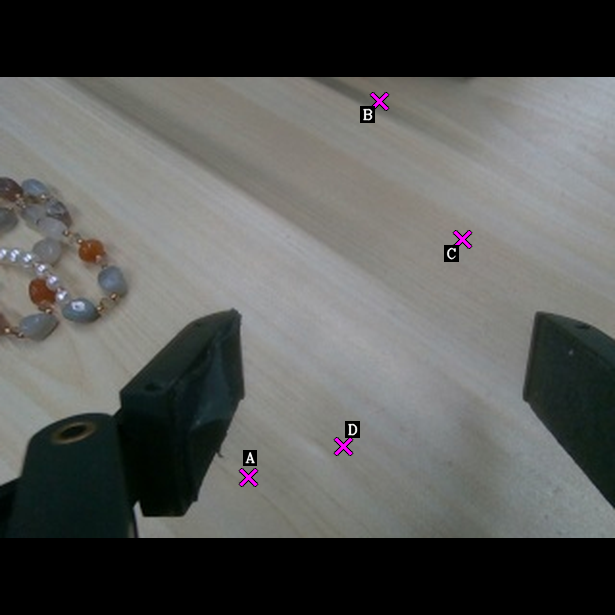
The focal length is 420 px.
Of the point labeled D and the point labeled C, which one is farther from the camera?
point labeled C

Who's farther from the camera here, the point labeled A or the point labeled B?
point labeled B

